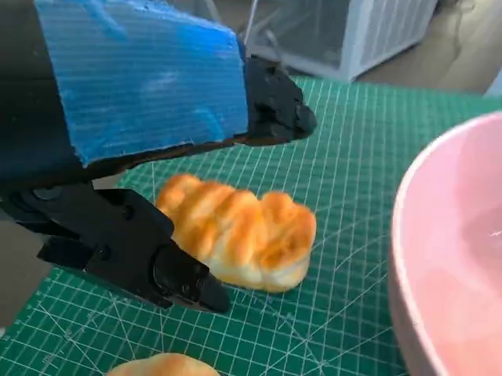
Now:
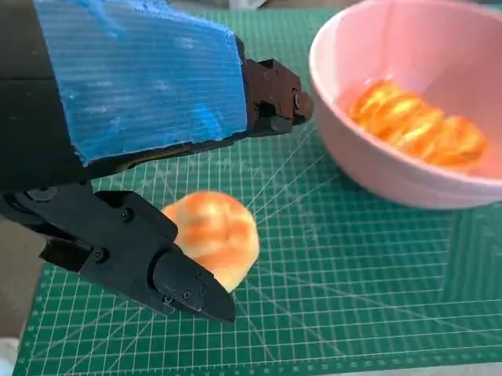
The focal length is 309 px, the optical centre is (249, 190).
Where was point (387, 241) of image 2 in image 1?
out of view
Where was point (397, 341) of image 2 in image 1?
out of view
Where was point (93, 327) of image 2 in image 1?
out of view
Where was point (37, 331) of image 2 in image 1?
out of view
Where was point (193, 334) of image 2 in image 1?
out of view
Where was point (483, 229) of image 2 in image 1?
out of view
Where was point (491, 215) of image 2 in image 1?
out of view
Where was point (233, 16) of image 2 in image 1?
[322, 90]
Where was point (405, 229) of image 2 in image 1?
out of view
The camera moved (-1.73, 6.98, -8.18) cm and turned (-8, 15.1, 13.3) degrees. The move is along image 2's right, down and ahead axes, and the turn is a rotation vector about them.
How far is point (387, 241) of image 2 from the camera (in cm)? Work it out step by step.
In image 1: out of view, so can't triangulate
Depth: about 23.9 cm
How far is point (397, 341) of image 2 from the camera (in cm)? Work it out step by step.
In image 1: out of view, so can't triangulate
Depth: about 20.2 cm
